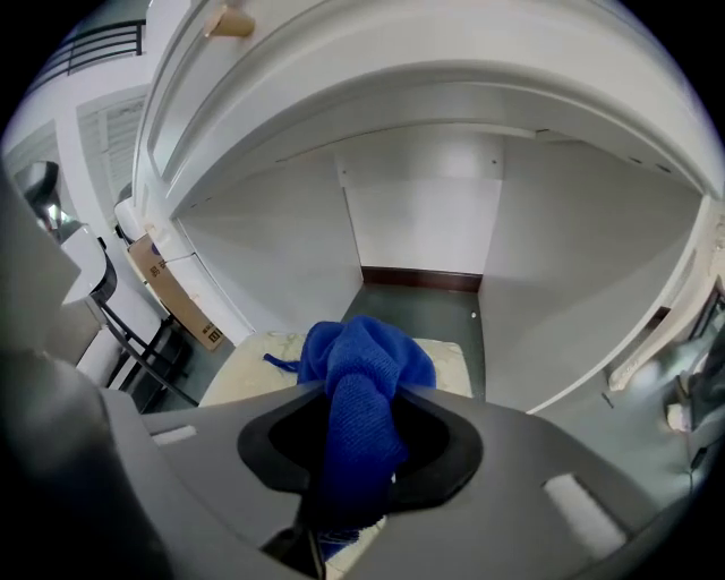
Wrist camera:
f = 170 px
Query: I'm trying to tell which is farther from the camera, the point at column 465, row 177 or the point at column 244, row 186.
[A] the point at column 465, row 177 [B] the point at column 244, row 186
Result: A
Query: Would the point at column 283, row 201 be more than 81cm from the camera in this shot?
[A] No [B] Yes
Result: A
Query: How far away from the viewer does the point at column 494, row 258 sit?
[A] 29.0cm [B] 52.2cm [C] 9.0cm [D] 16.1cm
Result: B
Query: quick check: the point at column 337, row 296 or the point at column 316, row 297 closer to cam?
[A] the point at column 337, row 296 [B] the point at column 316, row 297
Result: B
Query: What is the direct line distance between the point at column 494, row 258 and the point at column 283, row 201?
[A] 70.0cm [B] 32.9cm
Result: A
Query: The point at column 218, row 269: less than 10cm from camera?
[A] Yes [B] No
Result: B
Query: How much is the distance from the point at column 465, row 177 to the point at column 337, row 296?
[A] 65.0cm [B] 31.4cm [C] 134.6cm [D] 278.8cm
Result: A
